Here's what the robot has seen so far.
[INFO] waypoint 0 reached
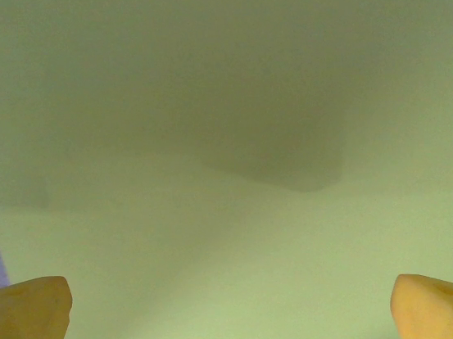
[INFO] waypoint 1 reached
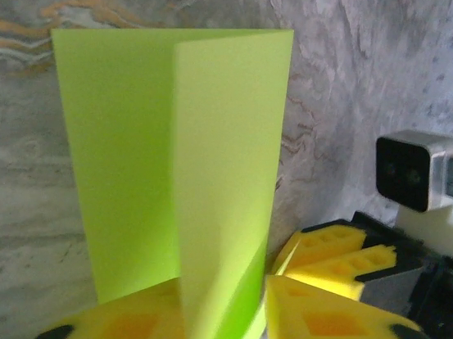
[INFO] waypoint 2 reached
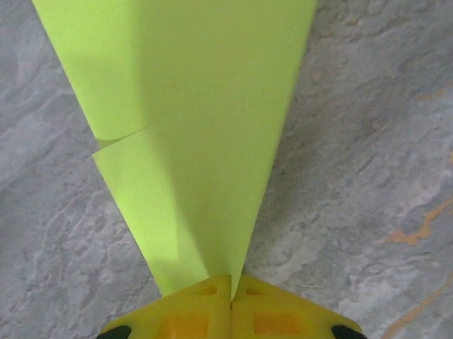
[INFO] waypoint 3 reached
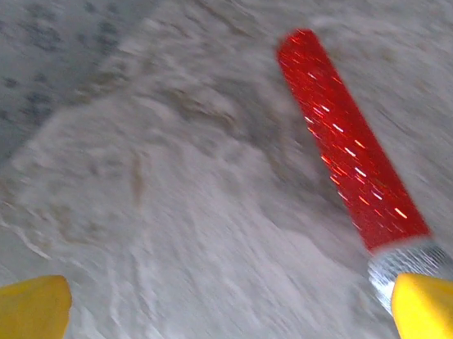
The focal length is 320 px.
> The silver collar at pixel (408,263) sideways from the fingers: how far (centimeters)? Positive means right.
10
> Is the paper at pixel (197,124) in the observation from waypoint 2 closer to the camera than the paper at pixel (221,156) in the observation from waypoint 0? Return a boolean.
True
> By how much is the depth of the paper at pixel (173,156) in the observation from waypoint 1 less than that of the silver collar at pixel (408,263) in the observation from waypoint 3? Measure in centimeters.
9
